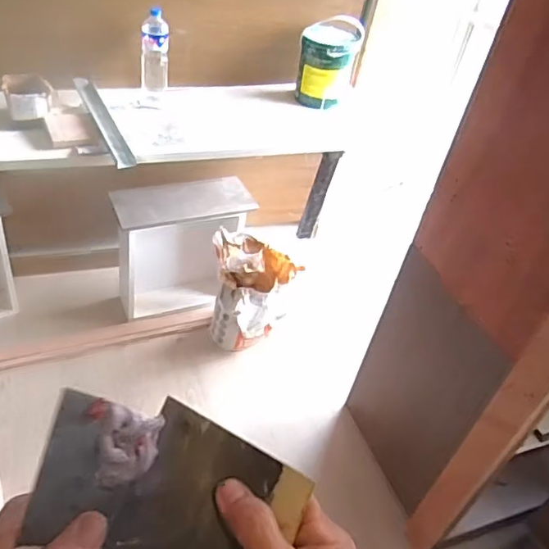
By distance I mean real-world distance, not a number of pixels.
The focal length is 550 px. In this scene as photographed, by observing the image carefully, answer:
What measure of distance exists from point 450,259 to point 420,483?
776mm

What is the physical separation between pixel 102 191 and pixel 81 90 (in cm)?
39.3

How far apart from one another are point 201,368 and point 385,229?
94.9 centimetres

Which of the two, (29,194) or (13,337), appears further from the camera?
(13,337)

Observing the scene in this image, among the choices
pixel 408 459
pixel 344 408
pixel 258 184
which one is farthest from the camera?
pixel 258 184

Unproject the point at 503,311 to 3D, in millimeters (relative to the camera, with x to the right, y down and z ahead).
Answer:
(491, 78, 1238)

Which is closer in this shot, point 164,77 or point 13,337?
point 164,77

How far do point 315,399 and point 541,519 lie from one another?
2.349 feet

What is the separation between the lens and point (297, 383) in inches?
76.96

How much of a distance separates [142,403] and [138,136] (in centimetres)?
79.3

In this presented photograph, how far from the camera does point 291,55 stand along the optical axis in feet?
6.22

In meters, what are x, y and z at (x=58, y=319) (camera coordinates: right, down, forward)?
(-0.808, 0.167, 2.024)

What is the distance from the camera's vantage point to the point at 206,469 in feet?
1.10

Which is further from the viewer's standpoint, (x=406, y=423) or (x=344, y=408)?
(x=344, y=408)

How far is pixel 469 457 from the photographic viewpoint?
142.0 centimetres

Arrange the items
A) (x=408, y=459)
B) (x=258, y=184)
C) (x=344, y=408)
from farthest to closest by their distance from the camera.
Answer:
(x=258, y=184)
(x=344, y=408)
(x=408, y=459)

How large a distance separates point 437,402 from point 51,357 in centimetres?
126.8

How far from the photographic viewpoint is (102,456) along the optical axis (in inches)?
11.91

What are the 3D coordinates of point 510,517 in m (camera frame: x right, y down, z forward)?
(0.651, 0.672, 1.636)

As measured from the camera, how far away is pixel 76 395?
282 millimetres

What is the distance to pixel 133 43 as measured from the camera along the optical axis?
1.70 meters

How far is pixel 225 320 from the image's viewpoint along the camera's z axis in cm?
197.6

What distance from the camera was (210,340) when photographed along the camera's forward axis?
6.848ft
